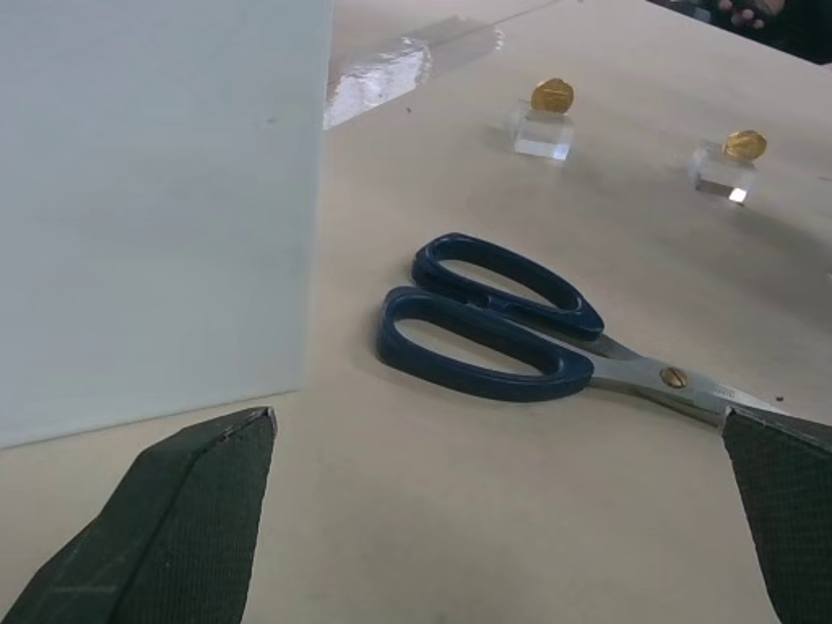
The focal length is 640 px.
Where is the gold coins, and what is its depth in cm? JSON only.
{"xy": [553, 95], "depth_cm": 34.3}
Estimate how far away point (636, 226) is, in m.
0.308
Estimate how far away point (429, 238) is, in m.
0.264
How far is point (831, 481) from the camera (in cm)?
7.4
